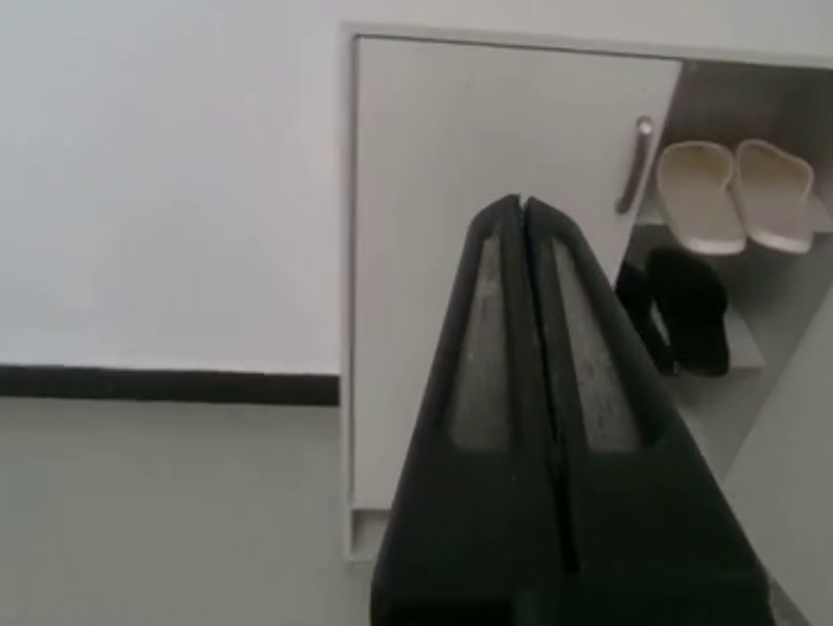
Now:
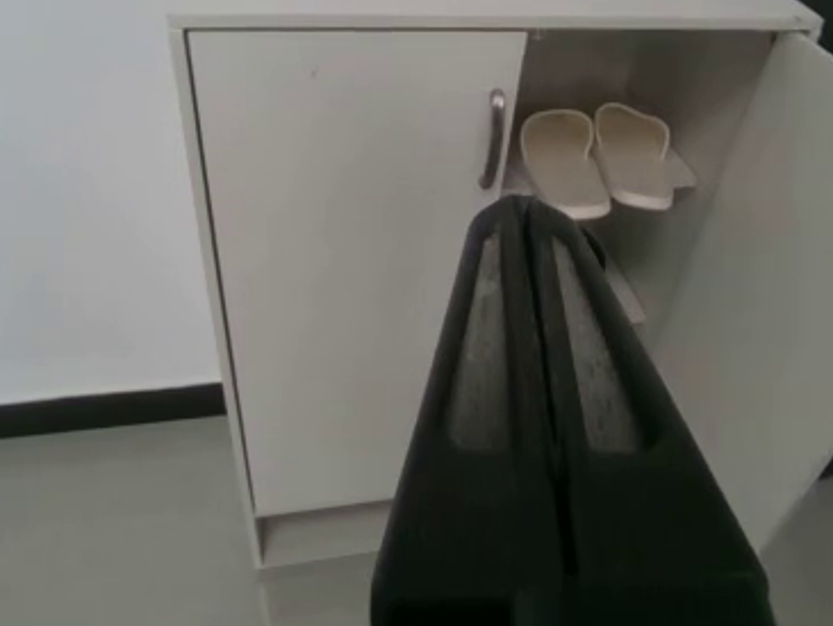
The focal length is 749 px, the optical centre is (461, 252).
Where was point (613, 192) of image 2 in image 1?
[749, 230]
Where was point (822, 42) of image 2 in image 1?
out of view
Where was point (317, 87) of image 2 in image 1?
[470, 100]
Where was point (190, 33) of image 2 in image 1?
[360, 39]
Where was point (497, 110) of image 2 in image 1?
[642, 137]
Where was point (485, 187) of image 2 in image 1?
[621, 212]
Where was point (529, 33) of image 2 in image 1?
[683, 62]
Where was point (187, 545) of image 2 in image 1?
[289, 525]
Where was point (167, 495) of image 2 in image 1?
[275, 475]
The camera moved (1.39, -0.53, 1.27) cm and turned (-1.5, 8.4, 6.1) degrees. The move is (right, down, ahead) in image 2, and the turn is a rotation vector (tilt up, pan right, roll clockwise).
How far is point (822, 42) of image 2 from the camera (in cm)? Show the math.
Same point in image 1: out of view, so can't triangulate
Depth ≈ 73.6 cm
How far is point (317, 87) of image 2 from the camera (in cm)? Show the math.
Same point in image 1: (470, 100)
Lens distortion: small
With the camera's turn undone = (470, 100) rotated by (1.5, -8.4, -6.1) degrees = (342, 84)
Parallax in x = 342 − 317 = 25 px
Pixels from centre = 342 − 461 = -119 px
Depth = (focal length × move right − pixels from centre × move ahead) ÷ parallax = (749 × 1.39 − (-119) × 1.27) ÷ 25 = (1041.11 − (-151.13)) ÷ 25 = 1192.24 ÷ 25 = 47.7 cm
